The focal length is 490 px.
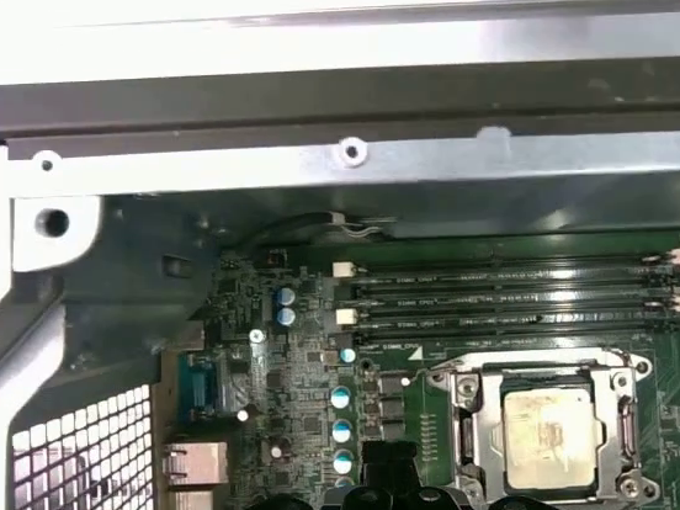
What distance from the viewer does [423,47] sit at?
26.1 centimetres

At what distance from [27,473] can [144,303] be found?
4.9 cm

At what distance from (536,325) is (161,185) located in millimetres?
187

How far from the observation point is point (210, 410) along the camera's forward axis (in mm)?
219

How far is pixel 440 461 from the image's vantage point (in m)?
0.217

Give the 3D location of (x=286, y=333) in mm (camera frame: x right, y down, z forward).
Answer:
(-25, 36, 225)

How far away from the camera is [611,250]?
8.65 inches

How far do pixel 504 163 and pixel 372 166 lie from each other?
0.021 meters

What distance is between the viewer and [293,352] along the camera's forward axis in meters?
0.224

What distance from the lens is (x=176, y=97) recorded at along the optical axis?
81 millimetres

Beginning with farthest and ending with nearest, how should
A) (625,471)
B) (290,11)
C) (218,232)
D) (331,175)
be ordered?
(290,11), (625,471), (218,232), (331,175)

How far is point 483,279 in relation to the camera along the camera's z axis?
0.728 ft

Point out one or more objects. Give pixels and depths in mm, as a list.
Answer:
- case wall [335, 159]: 80 mm
- cpu cover [617, 436]: 207 mm

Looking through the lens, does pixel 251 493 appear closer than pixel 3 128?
No

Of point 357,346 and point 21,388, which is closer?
point 21,388

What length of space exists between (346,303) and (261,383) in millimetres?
56

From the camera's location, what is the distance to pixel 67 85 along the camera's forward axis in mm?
82

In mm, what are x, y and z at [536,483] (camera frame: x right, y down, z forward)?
(86, 100, 207)
